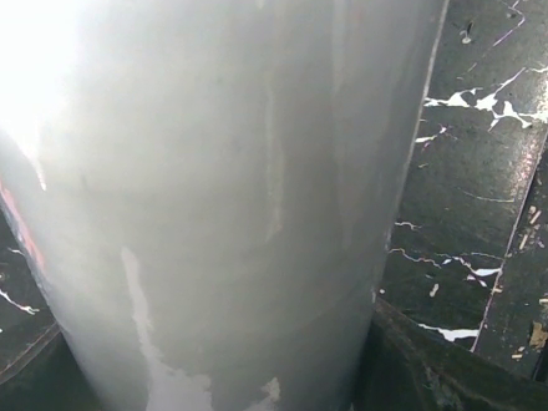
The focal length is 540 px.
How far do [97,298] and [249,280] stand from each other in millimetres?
22

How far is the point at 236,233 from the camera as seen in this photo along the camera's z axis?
6.1 cm

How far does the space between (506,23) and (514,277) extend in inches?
4.85

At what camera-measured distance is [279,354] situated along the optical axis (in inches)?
3.05

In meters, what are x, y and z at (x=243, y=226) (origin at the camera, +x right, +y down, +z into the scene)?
(-0.003, 0.002, 0.060)

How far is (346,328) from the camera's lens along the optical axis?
0.090 metres

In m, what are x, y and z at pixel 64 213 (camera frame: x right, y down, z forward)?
(-0.025, 0.001, 0.062)

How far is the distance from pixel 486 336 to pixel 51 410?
0.242 meters

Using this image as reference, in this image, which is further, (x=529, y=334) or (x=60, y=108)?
(x=529, y=334)

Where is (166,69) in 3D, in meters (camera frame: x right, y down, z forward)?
(-0.010, -0.013, 0.050)

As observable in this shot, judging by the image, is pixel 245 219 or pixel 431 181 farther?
pixel 431 181

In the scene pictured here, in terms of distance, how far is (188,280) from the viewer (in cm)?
6.5

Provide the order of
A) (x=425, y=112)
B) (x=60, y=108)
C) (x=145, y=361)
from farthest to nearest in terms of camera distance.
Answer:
(x=425, y=112)
(x=145, y=361)
(x=60, y=108)

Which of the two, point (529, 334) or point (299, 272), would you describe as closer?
point (299, 272)

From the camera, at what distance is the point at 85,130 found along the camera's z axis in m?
0.053

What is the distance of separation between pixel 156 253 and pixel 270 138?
0.064ft

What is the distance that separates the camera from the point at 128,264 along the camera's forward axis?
0.211ft

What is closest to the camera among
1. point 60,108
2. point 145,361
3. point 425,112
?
point 60,108

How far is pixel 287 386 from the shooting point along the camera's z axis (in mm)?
85

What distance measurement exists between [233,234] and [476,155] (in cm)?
23.9

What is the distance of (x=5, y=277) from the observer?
34.7cm

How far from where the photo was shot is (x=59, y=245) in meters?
0.067
